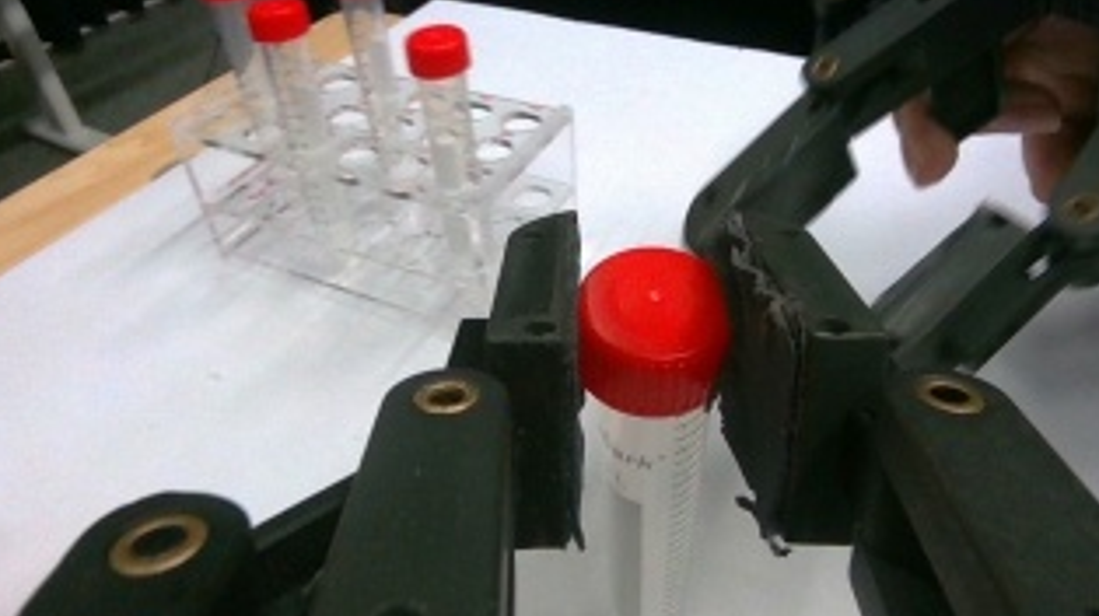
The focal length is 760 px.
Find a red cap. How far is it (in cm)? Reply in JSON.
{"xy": [656, 327], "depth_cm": 8.5}
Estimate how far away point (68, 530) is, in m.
0.255
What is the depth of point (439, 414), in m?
0.067
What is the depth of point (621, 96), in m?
0.477
